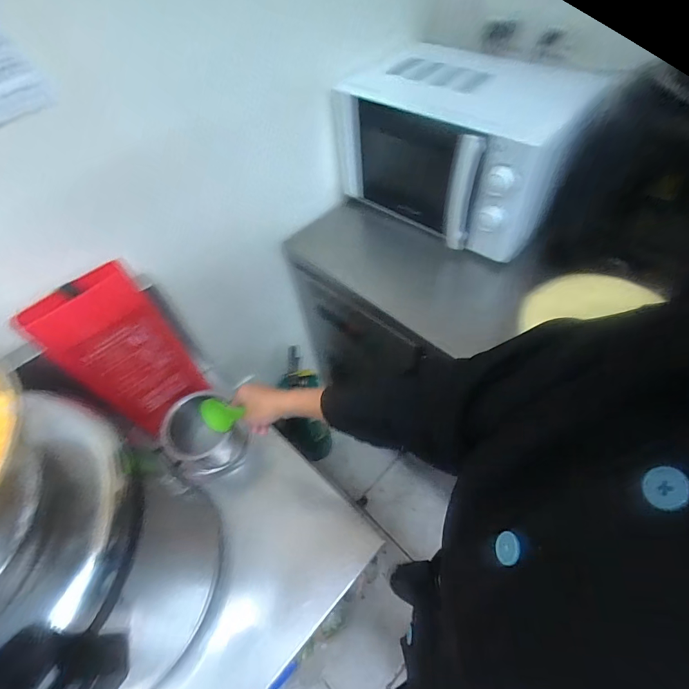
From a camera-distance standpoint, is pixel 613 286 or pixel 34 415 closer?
pixel 34 415

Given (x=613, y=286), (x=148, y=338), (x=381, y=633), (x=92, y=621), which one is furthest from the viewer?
(x=381, y=633)

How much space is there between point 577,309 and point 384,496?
2.889ft

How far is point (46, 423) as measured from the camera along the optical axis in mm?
477

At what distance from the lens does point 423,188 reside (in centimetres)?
80.4

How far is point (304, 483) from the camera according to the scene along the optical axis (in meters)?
0.990

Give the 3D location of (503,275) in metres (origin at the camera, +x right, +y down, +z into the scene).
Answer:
(0.318, -0.139, 0.766)

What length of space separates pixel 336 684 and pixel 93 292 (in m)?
1.146

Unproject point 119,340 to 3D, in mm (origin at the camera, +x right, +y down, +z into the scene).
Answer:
(-372, -6, 631)

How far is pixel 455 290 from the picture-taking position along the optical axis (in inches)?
31.07

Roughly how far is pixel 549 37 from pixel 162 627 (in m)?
1.256

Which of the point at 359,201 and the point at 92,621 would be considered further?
the point at 359,201

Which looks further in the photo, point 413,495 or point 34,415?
point 413,495

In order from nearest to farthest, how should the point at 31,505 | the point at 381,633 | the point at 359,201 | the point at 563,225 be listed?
the point at 31,505 < the point at 563,225 < the point at 359,201 < the point at 381,633

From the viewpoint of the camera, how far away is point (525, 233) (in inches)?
29.15

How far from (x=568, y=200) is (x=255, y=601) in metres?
1.134

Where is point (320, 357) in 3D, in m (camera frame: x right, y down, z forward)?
(-0.071, 0.039, 1.130)

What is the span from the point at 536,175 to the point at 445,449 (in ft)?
1.631

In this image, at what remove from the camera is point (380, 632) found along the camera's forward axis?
1091mm

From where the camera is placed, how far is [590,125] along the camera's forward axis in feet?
2.018

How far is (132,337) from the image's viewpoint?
2.107 ft

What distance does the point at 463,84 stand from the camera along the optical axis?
742 millimetres

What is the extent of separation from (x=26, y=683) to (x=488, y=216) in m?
0.849
